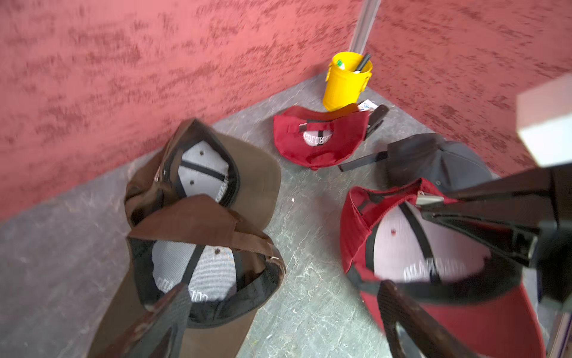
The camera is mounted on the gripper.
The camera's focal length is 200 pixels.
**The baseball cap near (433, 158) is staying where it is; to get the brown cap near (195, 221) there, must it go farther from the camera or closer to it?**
farther

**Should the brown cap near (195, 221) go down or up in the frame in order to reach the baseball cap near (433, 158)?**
up

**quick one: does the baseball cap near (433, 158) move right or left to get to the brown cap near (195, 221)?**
left

